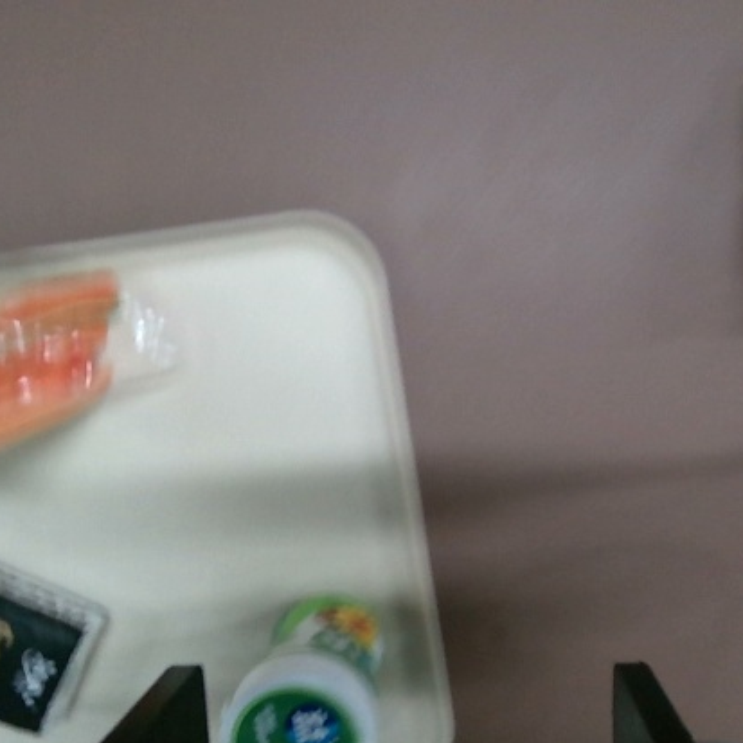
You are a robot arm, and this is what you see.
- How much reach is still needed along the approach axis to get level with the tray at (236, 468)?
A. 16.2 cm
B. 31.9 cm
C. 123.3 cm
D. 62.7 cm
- A. 16.2 cm
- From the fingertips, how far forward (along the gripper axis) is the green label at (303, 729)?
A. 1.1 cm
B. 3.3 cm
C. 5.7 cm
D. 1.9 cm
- C. 5.7 cm
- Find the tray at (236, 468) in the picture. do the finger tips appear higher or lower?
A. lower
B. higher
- A. lower
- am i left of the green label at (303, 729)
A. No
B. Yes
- A. No
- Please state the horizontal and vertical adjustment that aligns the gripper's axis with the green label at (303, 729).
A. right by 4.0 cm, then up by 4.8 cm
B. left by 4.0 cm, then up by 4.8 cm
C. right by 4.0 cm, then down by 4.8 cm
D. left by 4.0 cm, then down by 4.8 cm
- D. left by 4.0 cm, then down by 4.8 cm
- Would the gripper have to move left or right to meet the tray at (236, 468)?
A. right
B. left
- B. left
